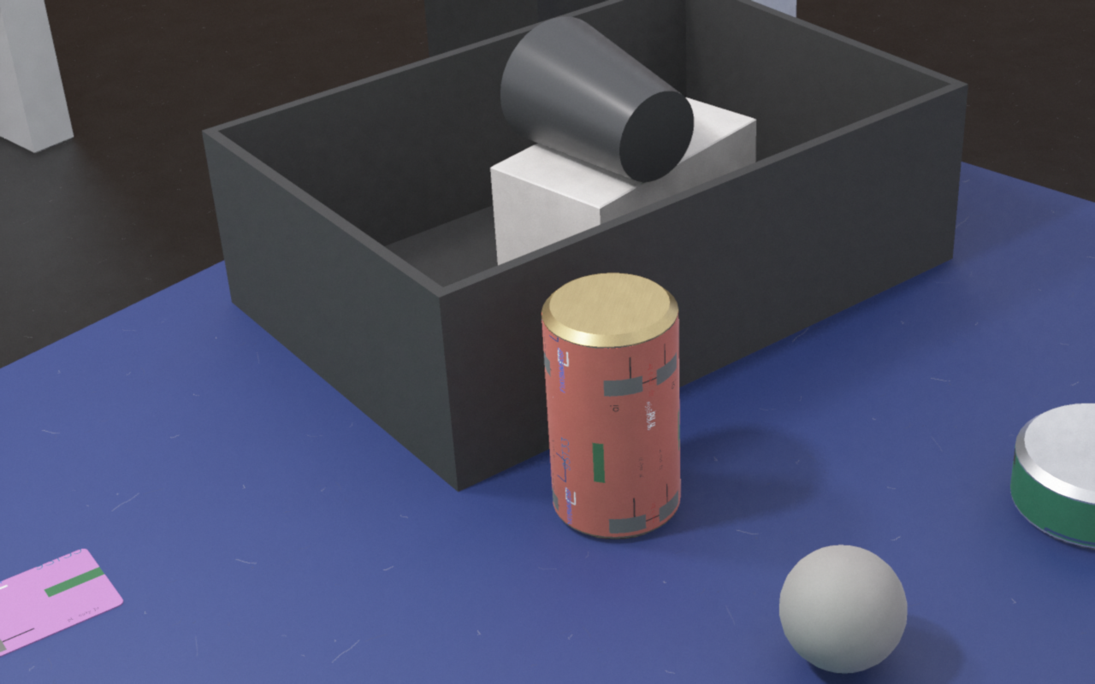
From where the picture was taken, the spot at (202, 418) is about 96.5 cm away.
From where the picture was taken, the can at (612, 403) is about 80.4 cm away.
In this photo, of the ball at (843, 609) and the cup at (594, 102), the one closer to the camera is the ball.
The estimated depth of the spot at (210, 215) from the camera is 253.5 cm.
Measured from the camera, the spot at (758, 153) is 118.8 cm away.
